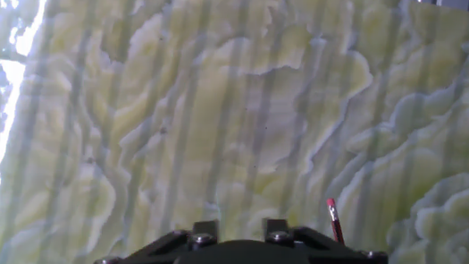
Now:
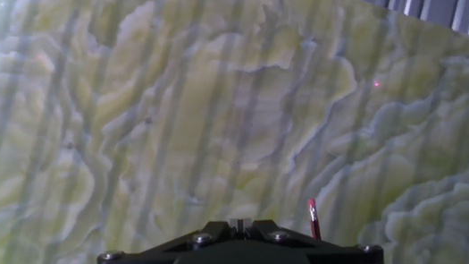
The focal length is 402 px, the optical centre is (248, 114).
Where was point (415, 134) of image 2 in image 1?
[440, 125]
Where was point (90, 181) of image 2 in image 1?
[111, 193]
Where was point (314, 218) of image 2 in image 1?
[334, 218]
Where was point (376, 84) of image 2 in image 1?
[393, 76]
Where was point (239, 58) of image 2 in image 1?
[249, 62]
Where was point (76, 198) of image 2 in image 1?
[99, 211]
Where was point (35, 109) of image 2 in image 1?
[56, 128]
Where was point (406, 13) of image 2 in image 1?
[419, 0]
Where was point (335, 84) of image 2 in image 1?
[349, 80]
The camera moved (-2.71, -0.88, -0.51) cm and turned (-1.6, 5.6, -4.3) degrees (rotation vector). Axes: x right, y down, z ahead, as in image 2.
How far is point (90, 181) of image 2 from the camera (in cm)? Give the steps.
In image 1: (111, 193)
Lens distortion: small
Corrected for the turn = (111, 193) rotated by (1.6, -5.6, 4.3) degrees = (61, 172)
Parallax in x = 61 − 90 = -29 px
Pixels from centre = 61 − 248 = -187 px
Depth = (focal length × move right − pixels from centre × move ahead) / parallax = (402 × (-2.71) − (-187) × (-0.51)) / (-29) = (-1089.42 − 95.37) / (-29) = -1184.79 / (-29) = 40.9 cm
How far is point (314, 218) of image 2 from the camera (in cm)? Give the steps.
In image 1: (334, 218)
Lens distortion: small
Corrected for the turn = (334, 218) rotated by (1.6, -5.6, 4.3) degrees = (286, 209)
Parallax in x = 286 − 314 = -28 px
Pixels from centre = 286 − 248 = 38 px
Depth = (focal length × move right − pixels from centre × move ahead) / parallax = (402 × (-2.71) − 38 × (-0.51)) / (-28) = (-1089.42 − (-19.38)) / (-28) = -1070.04 / (-28) = 38.2 cm
